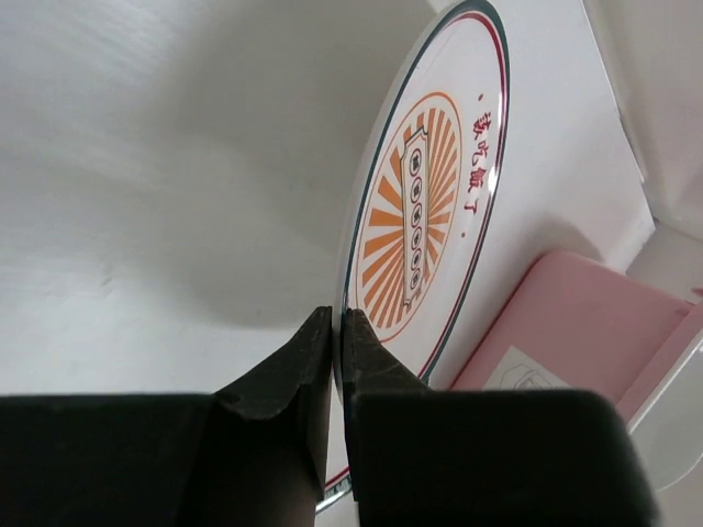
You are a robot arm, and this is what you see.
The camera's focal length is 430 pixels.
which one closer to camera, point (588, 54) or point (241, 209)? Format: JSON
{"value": "point (241, 209)"}
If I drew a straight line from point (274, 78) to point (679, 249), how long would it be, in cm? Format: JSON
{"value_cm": 83}
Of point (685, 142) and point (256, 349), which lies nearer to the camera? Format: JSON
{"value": "point (256, 349)"}
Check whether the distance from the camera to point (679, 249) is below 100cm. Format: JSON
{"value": true}
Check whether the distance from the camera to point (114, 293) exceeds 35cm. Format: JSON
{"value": false}
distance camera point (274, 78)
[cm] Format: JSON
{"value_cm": 16}
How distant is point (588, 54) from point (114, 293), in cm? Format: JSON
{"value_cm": 33}
